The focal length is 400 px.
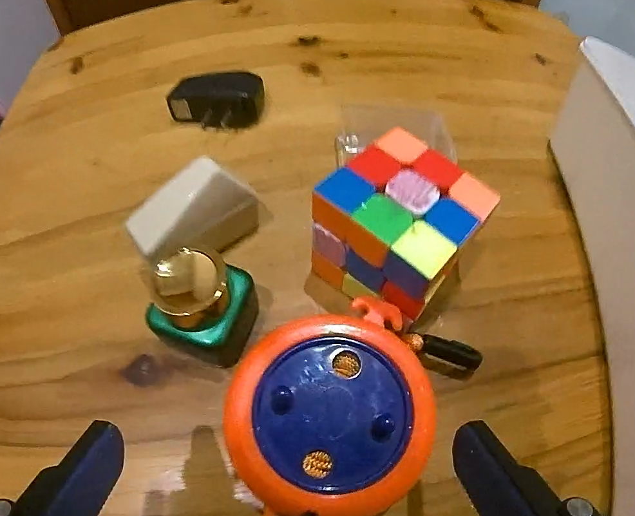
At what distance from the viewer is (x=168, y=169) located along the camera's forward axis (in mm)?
228

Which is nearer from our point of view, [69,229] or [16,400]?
[16,400]

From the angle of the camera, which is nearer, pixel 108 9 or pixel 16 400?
pixel 16 400

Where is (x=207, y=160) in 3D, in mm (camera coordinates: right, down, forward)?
(-47, -44, 166)

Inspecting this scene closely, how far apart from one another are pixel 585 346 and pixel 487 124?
16.5 centimetres

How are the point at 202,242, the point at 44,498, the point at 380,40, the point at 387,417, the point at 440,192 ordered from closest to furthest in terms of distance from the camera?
the point at 44,498 < the point at 387,417 < the point at 440,192 < the point at 202,242 < the point at 380,40

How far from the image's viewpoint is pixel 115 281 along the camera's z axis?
18.8 centimetres

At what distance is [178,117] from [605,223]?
27.1 centimetres

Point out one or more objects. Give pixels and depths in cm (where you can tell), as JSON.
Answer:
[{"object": "grey block", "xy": [193, 209], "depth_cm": 16.3}, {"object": "clear plastic box", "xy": [396, 122]}, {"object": "colour puzzle cube", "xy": [402, 229], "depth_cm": 13.8}, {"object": "black charger", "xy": [216, 100], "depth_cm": 22.9}, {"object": "green-based gold ornament", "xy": [196, 299], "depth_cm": 13.8}]

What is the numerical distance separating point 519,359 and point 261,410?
127 mm

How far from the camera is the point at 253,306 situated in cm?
17.0

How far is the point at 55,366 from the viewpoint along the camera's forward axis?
0.163 meters

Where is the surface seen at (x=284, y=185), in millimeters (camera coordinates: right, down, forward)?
(-18, -41, 220)

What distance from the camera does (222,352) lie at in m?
0.152

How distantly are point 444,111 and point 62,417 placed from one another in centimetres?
30.1

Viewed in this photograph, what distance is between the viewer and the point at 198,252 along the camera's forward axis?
0.473 ft

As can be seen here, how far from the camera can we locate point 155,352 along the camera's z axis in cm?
16.9

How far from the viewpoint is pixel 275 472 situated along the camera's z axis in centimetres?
11.4
